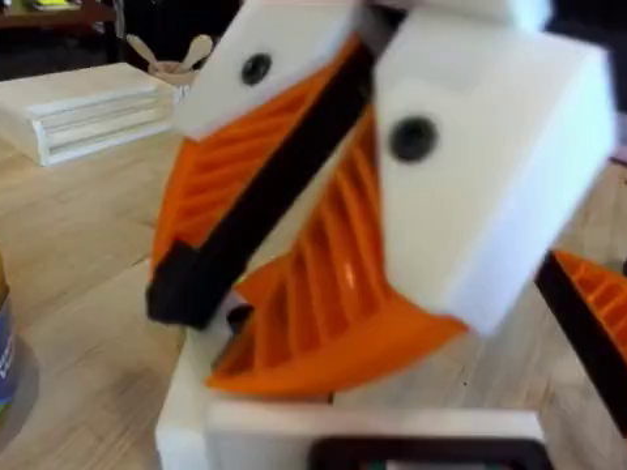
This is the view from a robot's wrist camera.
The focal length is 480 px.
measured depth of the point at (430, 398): 14in.
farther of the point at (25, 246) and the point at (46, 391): The point at (25, 246).
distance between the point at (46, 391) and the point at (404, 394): 10in.
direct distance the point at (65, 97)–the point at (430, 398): 20in.
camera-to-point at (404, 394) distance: 14in.
